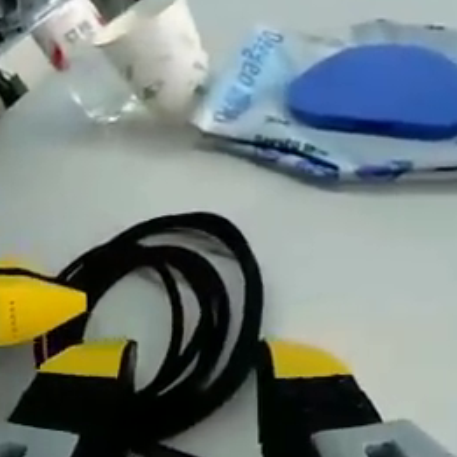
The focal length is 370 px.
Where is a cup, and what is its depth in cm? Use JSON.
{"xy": [156, 49], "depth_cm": 21.6}
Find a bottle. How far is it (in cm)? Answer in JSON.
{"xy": [58, 14], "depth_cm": 25.5}
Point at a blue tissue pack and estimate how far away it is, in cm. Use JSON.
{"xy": [249, 111], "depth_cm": 21.6}
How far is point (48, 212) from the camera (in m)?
0.266
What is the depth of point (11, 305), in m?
0.133
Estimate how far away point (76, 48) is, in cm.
27.2
